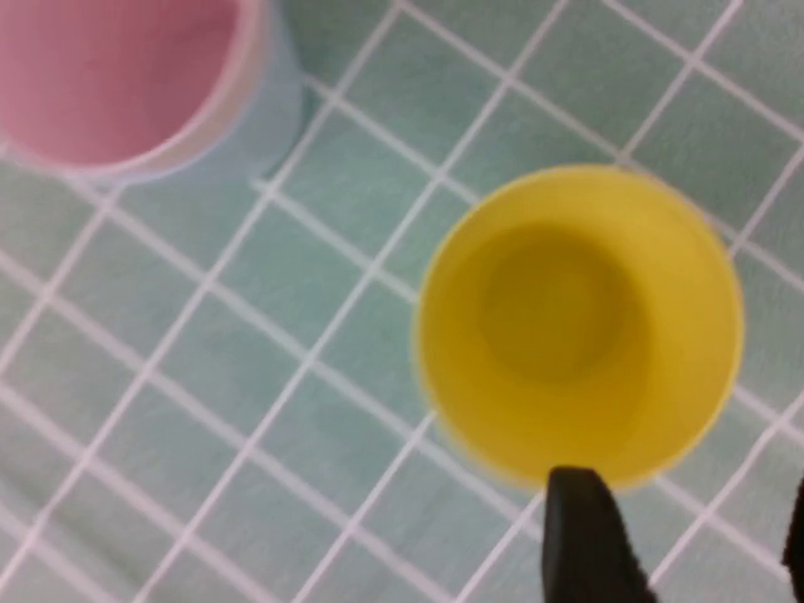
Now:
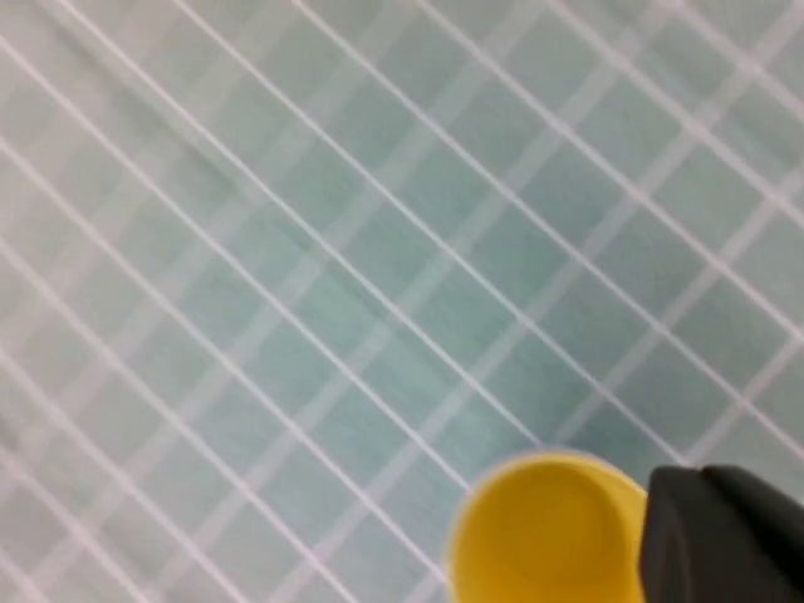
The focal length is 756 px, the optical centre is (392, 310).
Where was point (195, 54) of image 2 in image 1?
out of view
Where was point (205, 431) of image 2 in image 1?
out of view
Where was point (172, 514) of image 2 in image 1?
out of view
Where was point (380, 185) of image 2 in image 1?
out of view
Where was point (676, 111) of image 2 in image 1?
out of view
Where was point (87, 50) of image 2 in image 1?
out of view
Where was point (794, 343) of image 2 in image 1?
out of view
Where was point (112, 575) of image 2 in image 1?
out of view
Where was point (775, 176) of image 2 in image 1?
out of view
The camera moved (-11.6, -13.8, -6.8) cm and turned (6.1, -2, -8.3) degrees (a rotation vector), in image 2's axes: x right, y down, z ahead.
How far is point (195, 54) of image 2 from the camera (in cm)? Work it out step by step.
Match in image 1: out of view, so can't triangulate
Depth ~ 39.7 cm
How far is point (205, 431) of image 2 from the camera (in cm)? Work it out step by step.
Match in image 1: out of view, so can't triangulate
Depth ~ 39.0 cm
